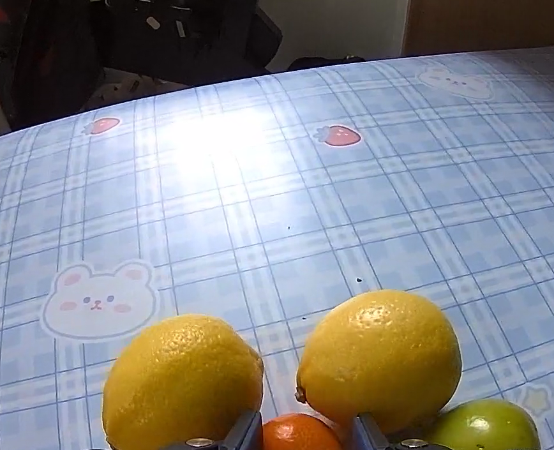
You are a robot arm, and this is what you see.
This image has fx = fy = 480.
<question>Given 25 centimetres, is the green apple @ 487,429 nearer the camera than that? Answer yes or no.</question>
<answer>Yes.</answer>
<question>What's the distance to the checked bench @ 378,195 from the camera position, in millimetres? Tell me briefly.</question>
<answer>The depth of the checked bench @ 378,195 is 277 millimetres.</answer>
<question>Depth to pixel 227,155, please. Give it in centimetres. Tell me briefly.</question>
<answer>Relative to the camera, pixel 227,155 sits at a depth of 30.7 centimetres.</answer>
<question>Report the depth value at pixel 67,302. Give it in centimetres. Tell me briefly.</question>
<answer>Pixel 67,302 has a depth from the camera of 23.4 centimetres.</answer>
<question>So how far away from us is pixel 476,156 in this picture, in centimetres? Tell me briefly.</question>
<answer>The estimated depth of pixel 476,156 from the camera is 30.1 centimetres.</answer>
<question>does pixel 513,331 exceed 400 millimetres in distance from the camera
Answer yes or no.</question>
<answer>No.</answer>
